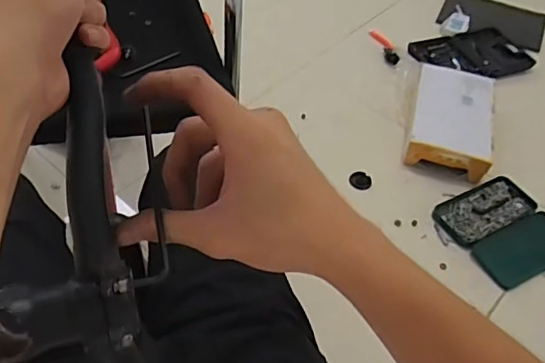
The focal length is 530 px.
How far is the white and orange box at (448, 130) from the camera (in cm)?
141.0
